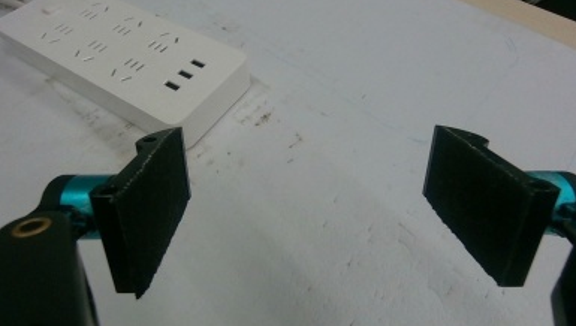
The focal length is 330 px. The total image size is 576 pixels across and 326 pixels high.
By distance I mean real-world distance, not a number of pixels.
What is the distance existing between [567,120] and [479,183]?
24.1 centimetres

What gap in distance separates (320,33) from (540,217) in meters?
0.28

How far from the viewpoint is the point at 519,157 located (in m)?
0.24

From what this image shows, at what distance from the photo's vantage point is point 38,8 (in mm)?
283

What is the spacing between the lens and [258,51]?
0.30 m

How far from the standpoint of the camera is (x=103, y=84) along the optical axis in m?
0.23

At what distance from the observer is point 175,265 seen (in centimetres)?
18.9

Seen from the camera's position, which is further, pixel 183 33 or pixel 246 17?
pixel 246 17

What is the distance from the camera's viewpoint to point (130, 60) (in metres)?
0.25

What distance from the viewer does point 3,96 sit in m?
0.26

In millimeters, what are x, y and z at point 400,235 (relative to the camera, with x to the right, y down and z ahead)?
(69, 45, 202)

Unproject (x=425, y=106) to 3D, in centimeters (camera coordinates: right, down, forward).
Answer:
(11.0, -4.5, 26.3)

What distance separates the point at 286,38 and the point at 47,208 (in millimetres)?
272

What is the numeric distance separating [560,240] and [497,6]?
27.9cm

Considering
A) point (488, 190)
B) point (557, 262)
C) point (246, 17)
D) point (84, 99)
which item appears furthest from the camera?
point (246, 17)

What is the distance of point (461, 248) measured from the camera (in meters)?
0.20

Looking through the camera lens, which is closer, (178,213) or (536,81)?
(178,213)

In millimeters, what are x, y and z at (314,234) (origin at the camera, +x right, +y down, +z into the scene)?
(17, 44, 201)

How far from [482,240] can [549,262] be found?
0.15 metres

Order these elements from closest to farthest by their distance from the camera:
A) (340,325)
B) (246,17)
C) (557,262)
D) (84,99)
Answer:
1. (340,325)
2. (557,262)
3. (84,99)
4. (246,17)

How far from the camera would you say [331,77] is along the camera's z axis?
0.921 feet

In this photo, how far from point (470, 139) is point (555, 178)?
0.02 meters

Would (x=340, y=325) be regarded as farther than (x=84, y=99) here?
No
